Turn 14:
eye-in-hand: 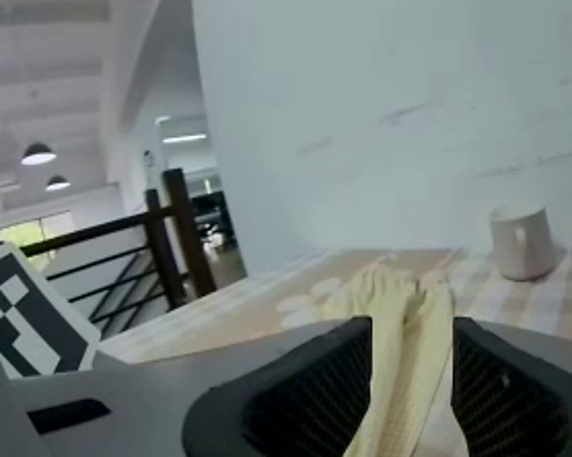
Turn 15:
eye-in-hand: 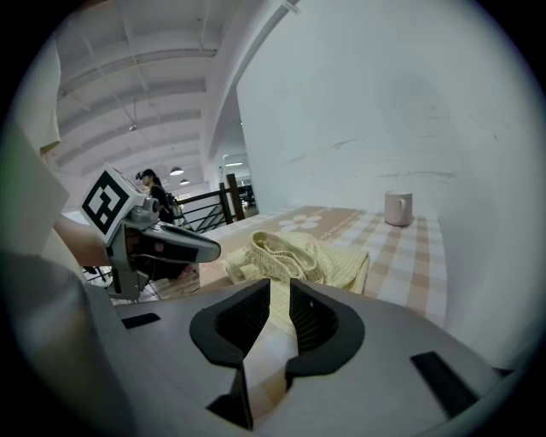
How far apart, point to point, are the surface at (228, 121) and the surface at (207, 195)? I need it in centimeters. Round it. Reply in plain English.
distance from the surface at (228, 121) to the surface at (207, 195) is roughly 134 centimetres

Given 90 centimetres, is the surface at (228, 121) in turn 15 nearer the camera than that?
no

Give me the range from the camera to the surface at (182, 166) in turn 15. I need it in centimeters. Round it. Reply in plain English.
From where the picture was taken, the surface at (182, 166) in turn 15 is about 429 centimetres away.

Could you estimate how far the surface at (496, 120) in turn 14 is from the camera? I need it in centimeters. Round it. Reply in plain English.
The estimated depth of the surface at (496, 120) in turn 14 from the camera is 40 centimetres.

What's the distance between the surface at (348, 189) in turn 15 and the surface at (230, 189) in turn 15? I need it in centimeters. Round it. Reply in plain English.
From the surface at (348, 189) in turn 15 to the surface at (230, 189) in turn 15 it is 222 centimetres.

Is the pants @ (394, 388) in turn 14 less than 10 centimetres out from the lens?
no

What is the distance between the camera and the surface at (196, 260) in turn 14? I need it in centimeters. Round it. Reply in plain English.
The surface at (196, 260) in turn 14 sits 262 centimetres from the camera.

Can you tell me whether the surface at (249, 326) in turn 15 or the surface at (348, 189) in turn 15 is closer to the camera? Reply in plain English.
Comparing the surface at (249, 326) in turn 15 and the surface at (348, 189) in turn 15, the smaller distance from the camera belongs to the surface at (249, 326) in turn 15.

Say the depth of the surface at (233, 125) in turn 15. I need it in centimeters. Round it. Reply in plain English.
Relative to the camera, the surface at (233, 125) in turn 15 sits at a depth of 362 centimetres.

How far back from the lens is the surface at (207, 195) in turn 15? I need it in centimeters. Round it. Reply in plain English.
As far as I can tell, the surface at (207, 195) in turn 15 is 211 centimetres from the camera.

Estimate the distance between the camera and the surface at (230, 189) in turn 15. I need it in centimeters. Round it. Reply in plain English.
The surface at (230, 189) in turn 15 lies at roughly 235 centimetres from the camera.

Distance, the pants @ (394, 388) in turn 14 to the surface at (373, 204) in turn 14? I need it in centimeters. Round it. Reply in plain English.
The direct distance between the pants @ (394, 388) in turn 14 and the surface at (373, 204) in turn 14 works out to 48 centimetres.

